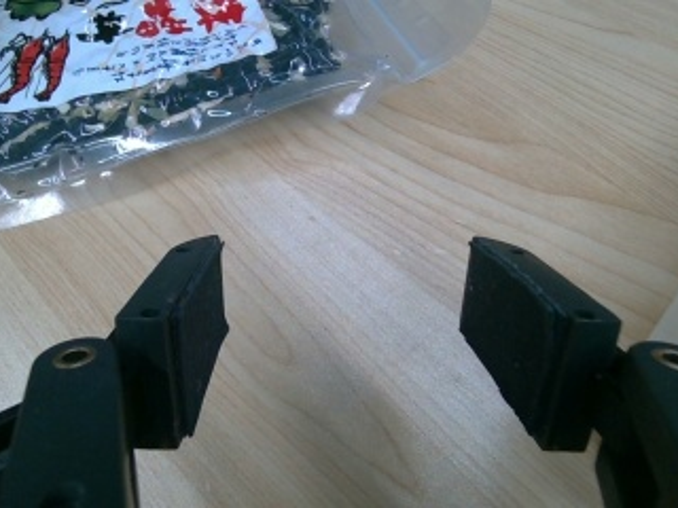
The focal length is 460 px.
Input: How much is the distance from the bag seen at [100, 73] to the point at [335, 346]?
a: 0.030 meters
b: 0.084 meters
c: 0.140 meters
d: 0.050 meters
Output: c: 0.140 meters
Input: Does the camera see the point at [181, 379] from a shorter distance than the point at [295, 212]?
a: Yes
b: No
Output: a: Yes
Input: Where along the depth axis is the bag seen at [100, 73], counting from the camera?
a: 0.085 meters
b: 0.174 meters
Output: b: 0.174 meters
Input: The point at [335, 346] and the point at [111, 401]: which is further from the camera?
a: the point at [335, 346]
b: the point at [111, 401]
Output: a: the point at [335, 346]
